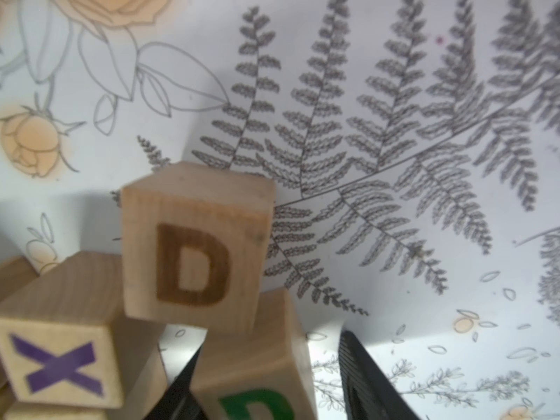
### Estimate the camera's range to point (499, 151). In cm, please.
Looks like 7.2 centimeters.

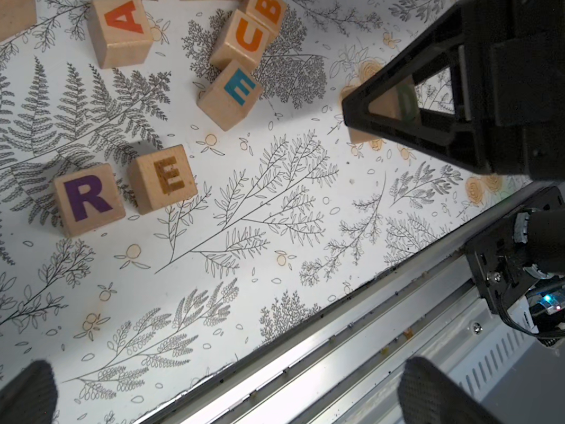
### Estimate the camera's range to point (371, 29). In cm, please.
Looks like 35.9 centimeters.

